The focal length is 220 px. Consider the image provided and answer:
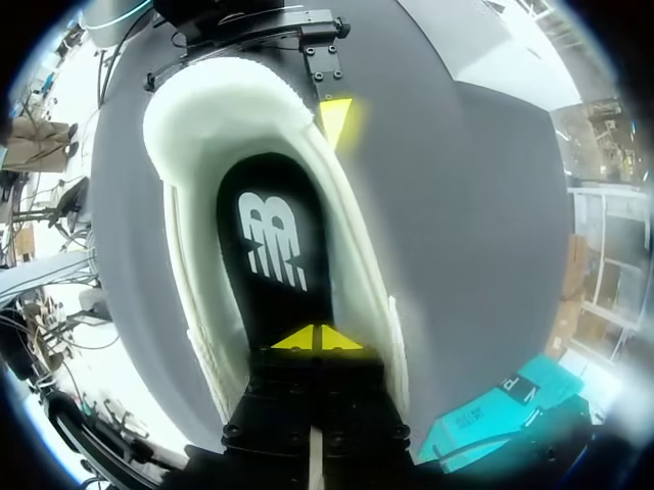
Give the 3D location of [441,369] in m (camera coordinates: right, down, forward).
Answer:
(0.136, 0.136, 0.185)

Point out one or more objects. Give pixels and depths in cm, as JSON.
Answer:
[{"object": "insole", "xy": [271, 240], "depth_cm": 11.0}]

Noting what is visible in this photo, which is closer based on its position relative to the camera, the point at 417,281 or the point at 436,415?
the point at 417,281

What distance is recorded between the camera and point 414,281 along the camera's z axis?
16.5cm

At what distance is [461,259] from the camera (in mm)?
166

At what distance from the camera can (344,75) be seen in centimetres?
13.6

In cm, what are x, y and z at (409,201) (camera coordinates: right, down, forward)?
(6.9, -3.6, 15.5)

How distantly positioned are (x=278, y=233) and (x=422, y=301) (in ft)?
0.45

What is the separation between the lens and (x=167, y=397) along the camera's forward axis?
0.560 feet

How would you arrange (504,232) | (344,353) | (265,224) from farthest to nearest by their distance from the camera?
(504,232) → (265,224) → (344,353)

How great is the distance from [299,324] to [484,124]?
0.26 m

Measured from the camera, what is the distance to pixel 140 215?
140mm

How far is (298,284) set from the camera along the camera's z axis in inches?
4.54

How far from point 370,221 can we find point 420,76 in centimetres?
15.5

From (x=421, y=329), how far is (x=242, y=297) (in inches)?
6.13

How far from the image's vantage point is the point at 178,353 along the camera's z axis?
6.33 inches

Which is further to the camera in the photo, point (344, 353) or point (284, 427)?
point (344, 353)

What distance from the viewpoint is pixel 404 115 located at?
144 mm
